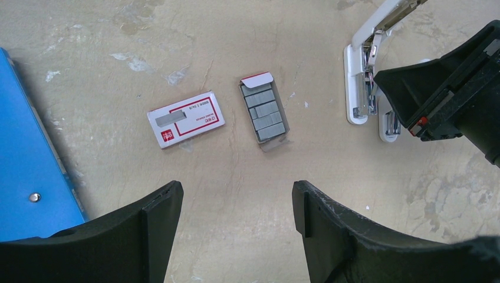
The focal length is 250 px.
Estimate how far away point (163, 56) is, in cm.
25.8
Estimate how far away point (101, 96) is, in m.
0.238
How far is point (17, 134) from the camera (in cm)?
19.9
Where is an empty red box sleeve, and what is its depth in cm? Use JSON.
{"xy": [186, 119], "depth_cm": 24.9}
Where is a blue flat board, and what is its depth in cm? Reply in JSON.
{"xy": [29, 153], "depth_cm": 20.2}
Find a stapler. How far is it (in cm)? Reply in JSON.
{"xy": [357, 88], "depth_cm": 31.9}
